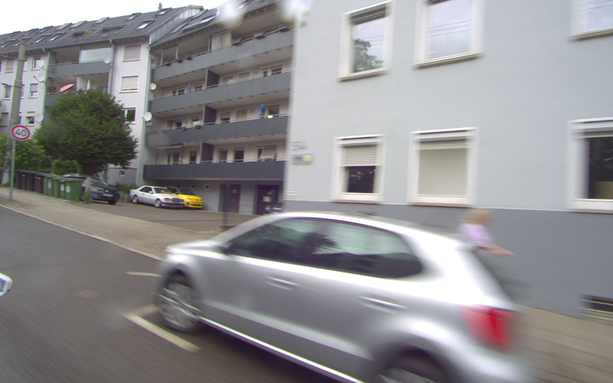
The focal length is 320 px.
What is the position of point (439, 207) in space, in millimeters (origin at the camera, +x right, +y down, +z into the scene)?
(2640, 142, 6331)

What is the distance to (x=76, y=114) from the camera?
20702mm

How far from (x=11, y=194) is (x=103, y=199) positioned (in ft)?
12.1

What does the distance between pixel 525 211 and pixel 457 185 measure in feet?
17.5

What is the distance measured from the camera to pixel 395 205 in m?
6.82

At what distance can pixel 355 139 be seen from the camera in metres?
7.50

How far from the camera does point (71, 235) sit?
7.99 metres

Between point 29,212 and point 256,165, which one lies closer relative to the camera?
point 29,212

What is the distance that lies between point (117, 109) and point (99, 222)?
16.6 metres

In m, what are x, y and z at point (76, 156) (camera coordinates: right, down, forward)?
(-15.18, -2.73, 20.70)

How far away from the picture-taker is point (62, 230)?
27.5 ft

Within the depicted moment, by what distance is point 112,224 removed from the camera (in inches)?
389

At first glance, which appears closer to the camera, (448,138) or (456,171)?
(448,138)

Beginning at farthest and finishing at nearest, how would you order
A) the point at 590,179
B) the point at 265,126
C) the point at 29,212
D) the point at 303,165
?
the point at 265,126, the point at 29,212, the point at 590,179, the point at 303,165

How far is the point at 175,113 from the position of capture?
26907 millimetres

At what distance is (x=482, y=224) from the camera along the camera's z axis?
474 centimetres

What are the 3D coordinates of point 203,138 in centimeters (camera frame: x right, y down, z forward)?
(-784, -451, 2375)

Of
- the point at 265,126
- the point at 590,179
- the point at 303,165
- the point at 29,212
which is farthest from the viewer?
the point at 265,126

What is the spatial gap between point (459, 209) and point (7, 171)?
23.6m

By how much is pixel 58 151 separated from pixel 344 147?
71.5ft

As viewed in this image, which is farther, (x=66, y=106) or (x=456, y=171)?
(x=66, y=106)

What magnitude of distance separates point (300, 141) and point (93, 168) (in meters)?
21.7

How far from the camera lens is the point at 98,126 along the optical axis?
21.6 metres
